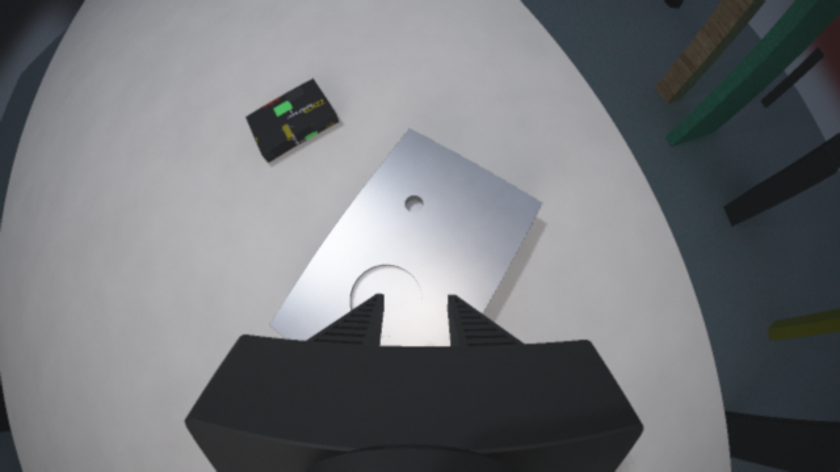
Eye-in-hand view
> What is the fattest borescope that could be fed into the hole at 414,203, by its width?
1.2 cm
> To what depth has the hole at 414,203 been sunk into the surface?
0.8 cm
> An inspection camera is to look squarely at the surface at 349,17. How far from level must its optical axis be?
90 degrees
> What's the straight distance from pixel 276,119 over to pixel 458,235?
17.2 cm
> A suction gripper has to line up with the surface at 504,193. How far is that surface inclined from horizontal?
0 degrees
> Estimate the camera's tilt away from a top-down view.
16 degrees
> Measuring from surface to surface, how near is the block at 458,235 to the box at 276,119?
6.1 cm
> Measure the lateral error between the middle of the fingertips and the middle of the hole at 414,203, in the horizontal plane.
6.6 cm
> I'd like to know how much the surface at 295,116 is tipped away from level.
0 degrees
